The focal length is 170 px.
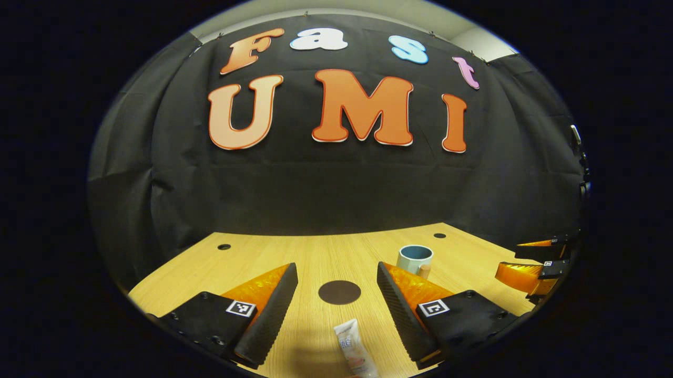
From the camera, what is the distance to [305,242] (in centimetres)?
52.5

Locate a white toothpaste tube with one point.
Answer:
[354,349]

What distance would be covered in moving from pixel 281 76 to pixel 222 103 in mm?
246

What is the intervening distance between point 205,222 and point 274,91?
0.66m

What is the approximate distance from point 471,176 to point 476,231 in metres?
0.34

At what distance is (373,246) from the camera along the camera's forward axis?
0.50 metres

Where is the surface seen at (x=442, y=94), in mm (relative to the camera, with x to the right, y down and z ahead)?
(460, -492, 509)

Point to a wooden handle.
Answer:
(425, 270)

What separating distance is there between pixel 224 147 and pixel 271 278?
570 mm

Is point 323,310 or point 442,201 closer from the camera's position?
point 323,310

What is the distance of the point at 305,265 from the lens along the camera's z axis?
390mm

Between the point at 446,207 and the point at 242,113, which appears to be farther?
the point at 446,207

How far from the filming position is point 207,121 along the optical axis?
44.6 centimetres

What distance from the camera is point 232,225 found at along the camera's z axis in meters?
0.58

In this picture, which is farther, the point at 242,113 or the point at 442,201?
the point at 442,201

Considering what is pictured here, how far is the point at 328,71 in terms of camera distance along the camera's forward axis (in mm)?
444

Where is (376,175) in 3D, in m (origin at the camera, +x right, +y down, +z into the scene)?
(0.139, -0.074, 0.591)

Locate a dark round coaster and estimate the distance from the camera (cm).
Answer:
(338, 292), 29.1 cm

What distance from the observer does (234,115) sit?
0.45 m

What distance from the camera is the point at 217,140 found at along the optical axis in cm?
47.0
